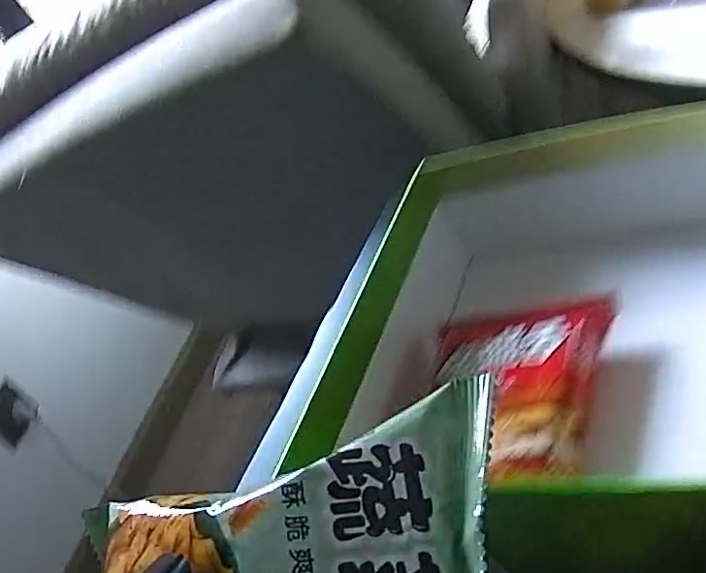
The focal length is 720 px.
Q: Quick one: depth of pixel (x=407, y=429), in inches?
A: 4.8in
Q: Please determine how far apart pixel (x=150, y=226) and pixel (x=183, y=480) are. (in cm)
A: 68.0cm
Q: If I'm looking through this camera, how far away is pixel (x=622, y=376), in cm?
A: 29.4cm
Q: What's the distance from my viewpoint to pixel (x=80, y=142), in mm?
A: 583mm
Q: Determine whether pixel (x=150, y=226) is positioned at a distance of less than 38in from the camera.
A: yes
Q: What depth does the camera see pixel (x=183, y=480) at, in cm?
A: 125.4cm
